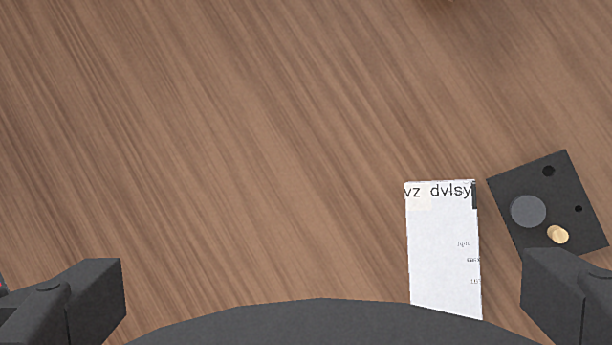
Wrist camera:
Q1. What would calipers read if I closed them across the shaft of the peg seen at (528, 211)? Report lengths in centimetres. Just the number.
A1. 2.3

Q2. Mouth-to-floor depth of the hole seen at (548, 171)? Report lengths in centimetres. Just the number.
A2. 0.7

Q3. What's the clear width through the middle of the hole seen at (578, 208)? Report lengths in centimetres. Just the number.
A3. 0.5

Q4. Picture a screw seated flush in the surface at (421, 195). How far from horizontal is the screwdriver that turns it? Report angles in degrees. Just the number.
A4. 90

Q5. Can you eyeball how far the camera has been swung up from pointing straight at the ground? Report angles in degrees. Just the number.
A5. 17

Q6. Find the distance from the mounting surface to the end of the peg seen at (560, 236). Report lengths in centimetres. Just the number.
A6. 1.6

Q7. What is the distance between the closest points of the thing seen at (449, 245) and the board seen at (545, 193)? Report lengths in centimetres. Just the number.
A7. 0.8

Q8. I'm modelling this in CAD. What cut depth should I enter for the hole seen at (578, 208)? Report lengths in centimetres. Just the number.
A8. 0.7

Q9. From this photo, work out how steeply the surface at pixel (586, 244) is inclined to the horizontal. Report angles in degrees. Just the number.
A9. 0

